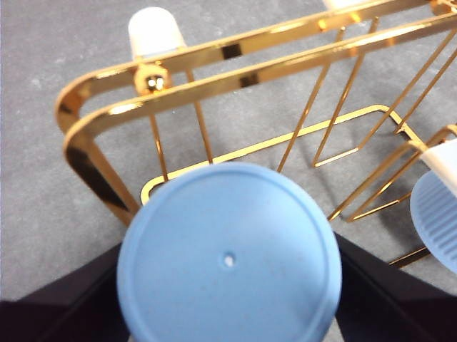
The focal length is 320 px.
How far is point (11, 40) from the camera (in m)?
0.331
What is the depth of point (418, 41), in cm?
34.3
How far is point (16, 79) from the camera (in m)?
0.306
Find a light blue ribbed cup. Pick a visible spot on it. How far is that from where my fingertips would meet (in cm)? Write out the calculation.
Where the fingertips would meet: pixel (233, 236), depth ≈ 13.3 cm
Light blue ribbed cup: pixel (229, 258), depth ≈ 8.3 cm
Ahead = object depth - fingertip depth = 8.3 - 13.3 = -5.0 cm
Right of the fingertips ≈ -0.1 cm
Down from the fingertips ≈ -0.5 cm
Straight-line distance = √(ahead² + right² + down²) = √((-5.0)² + (-0.1)² + (-0.5)²) = 5.0 cm
